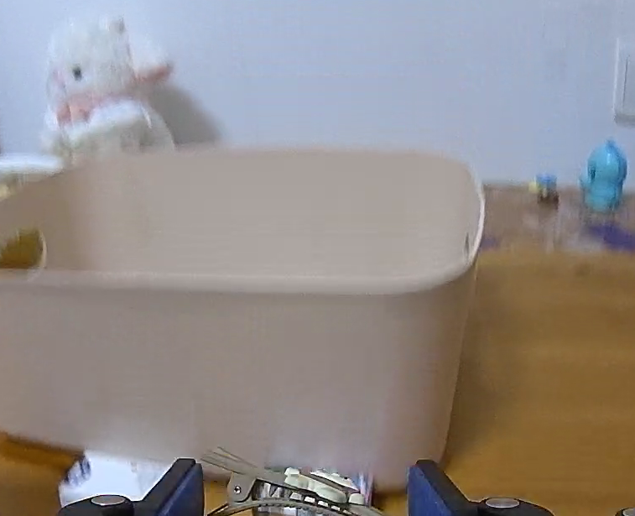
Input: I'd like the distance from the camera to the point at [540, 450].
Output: 30.3 cm
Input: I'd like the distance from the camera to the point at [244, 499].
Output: 27.8 cm
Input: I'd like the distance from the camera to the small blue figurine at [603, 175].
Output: 61.2 cm
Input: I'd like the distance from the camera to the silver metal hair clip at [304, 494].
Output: 25.5 cm
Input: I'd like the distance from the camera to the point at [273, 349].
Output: 23.7 cm
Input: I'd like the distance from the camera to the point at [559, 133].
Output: 67.5 cm
